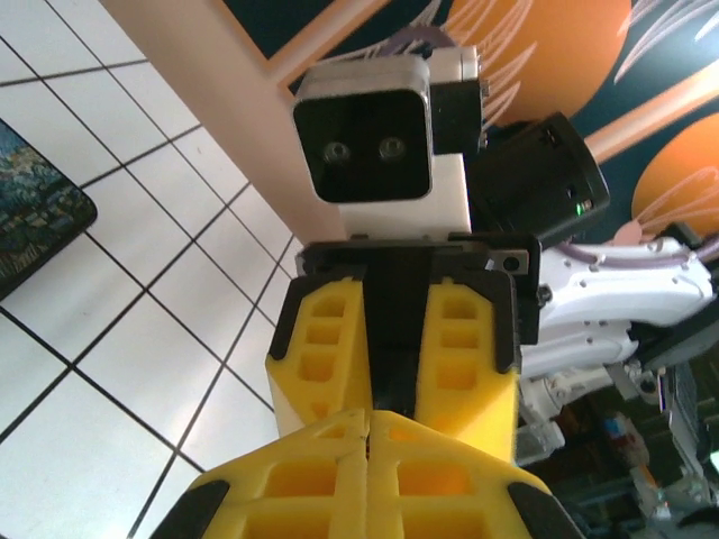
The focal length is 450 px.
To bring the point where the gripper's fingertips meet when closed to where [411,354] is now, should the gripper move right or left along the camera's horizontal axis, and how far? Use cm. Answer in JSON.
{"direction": "right", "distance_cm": 2.0}

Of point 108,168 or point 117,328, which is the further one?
point 108,168

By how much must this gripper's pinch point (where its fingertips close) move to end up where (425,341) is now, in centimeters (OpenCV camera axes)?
(1.8, -1.4, 3.3)

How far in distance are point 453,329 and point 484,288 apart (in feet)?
0.066

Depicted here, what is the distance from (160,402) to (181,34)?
20.30 inches

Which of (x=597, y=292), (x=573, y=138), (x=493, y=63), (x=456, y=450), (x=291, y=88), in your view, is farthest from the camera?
(x=291, y=88)

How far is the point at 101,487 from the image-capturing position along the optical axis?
11.22 inches

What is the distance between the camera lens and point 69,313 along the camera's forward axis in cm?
32.3

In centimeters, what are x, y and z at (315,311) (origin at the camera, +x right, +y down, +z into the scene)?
(-1.4, 1.3, 14.5)

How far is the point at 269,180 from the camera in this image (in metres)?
0.704

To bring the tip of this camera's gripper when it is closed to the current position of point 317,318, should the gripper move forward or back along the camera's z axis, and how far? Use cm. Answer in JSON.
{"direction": "forward", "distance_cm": 4.7}

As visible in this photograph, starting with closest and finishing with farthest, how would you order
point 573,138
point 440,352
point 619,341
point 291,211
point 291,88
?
point 440,352
point 573,138
point 619,341
point 291,88
point 291,211

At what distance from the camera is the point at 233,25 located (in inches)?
23.85

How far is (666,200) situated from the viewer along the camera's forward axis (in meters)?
0.665

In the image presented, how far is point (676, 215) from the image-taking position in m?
0.675

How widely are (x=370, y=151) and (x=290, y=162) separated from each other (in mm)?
571

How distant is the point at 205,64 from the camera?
0.630 metres

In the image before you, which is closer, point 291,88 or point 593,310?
point 593,310

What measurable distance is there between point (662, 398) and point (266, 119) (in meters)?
0.690

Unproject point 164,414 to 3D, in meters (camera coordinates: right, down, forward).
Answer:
(-0.152, 0.113, 0.349)

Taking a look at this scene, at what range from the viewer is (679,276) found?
1.147 ft

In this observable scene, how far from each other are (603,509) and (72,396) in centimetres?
382.0

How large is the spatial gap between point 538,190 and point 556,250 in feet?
0.430

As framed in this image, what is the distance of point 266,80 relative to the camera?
637mm

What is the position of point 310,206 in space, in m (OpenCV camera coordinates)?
(-0.076, -0.107, 0.721)

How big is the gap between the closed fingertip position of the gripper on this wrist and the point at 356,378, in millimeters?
41
